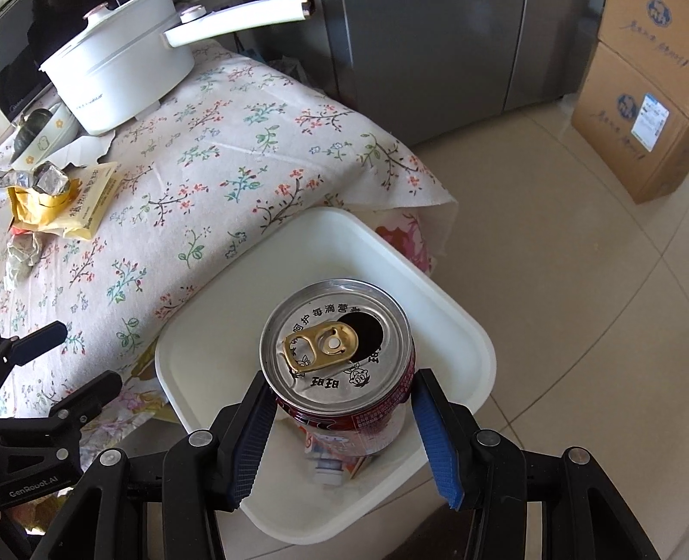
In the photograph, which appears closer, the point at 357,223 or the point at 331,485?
the point at 357,223

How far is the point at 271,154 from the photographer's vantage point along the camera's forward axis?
0.255 metres

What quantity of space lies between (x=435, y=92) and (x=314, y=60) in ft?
0.779

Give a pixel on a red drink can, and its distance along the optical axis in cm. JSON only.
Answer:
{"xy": [339, 344], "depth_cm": 9.5}

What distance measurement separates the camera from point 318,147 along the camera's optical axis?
250 millimetres

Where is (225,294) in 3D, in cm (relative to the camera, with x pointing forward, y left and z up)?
(26.9, 10.8, -0.4)

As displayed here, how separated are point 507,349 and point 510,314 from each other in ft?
0.202

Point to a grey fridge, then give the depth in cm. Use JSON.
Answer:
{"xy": [431, 63], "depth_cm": 44.0}

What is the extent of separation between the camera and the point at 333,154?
0.801 feet

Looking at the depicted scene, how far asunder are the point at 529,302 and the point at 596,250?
0.785 ft

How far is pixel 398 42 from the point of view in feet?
1.248

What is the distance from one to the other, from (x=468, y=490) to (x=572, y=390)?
521 mm

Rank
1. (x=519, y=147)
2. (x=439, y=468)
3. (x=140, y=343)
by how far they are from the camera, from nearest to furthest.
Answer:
(x=439, y=468) < (x=140, y=343) < (x=519, y=147)

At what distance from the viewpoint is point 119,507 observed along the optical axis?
4.3 centimetres

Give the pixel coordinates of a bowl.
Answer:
(41, 136)

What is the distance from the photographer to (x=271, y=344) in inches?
3.98

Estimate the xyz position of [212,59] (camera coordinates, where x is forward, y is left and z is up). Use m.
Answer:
(0.401, 0.228, 0.396)

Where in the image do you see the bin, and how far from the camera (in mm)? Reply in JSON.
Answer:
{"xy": [451, 310], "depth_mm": 232}

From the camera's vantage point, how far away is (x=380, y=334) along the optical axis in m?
0.097

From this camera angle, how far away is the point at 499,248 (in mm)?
539

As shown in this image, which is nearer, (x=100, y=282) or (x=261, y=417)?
(x=261, y=417)
